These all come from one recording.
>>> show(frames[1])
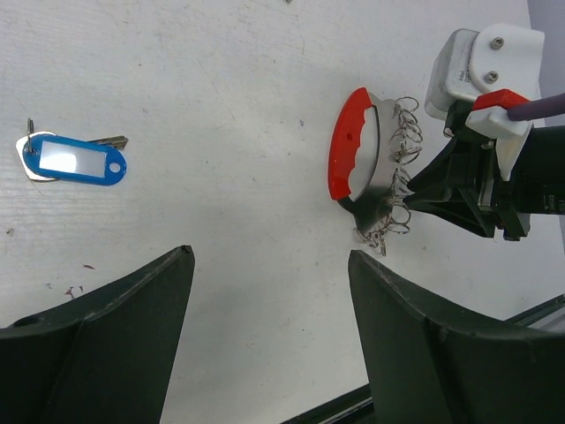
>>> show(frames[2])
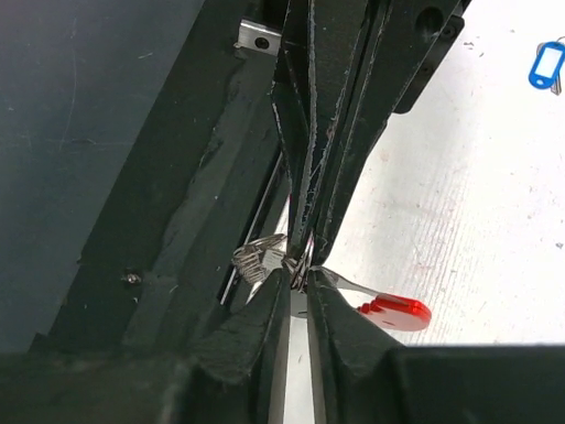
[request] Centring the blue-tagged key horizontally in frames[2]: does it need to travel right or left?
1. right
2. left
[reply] 2.
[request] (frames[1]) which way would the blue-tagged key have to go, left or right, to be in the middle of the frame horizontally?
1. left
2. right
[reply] 2.
